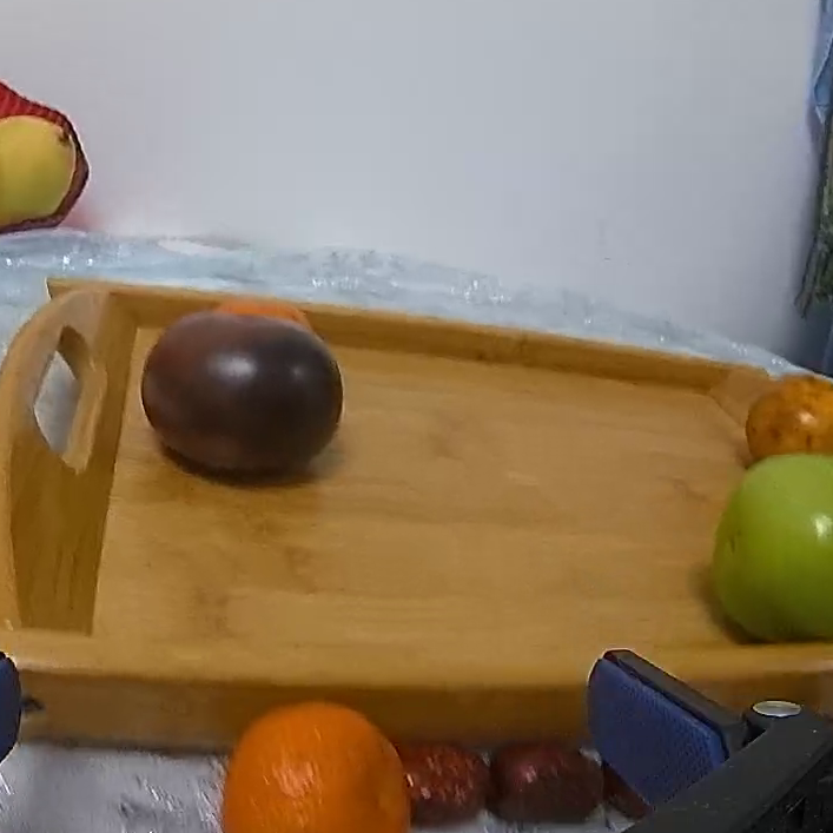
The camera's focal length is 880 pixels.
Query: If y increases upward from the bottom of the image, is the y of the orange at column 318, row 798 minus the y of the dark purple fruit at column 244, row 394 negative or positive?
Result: negative
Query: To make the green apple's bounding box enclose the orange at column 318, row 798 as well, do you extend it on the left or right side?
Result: left
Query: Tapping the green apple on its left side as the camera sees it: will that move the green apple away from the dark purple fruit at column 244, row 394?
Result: yes
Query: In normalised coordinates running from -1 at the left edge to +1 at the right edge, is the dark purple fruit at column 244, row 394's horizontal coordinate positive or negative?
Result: negative
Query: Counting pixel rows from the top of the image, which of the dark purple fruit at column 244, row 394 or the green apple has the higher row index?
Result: the green apple
